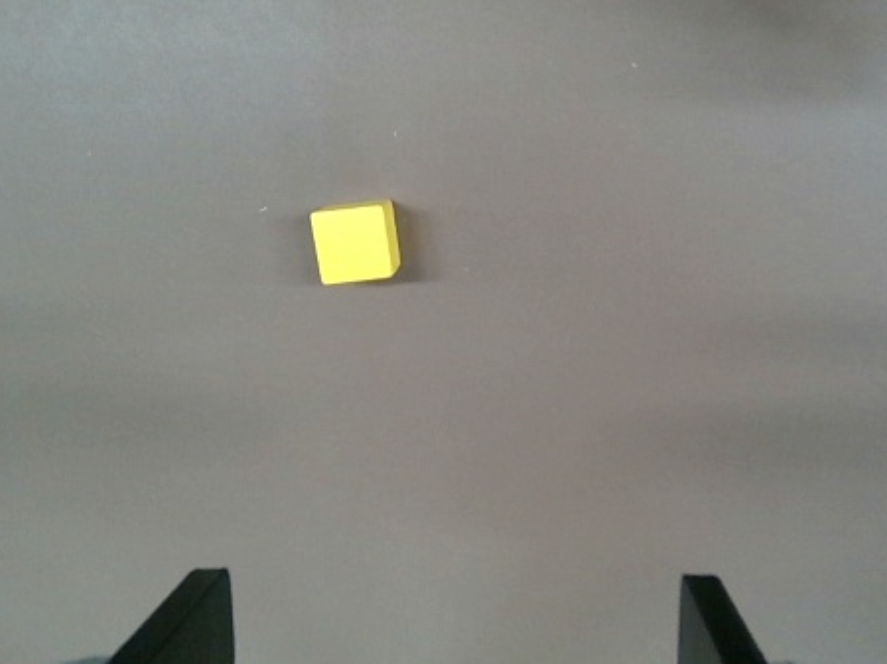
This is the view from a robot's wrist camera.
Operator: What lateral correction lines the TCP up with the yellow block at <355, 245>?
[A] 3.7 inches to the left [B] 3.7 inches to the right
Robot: [A] 3.7 inches to the left
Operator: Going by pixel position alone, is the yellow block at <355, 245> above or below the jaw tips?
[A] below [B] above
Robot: [B] above
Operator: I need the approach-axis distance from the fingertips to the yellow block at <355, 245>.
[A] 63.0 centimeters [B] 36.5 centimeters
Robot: [B] 36.5 centimeters
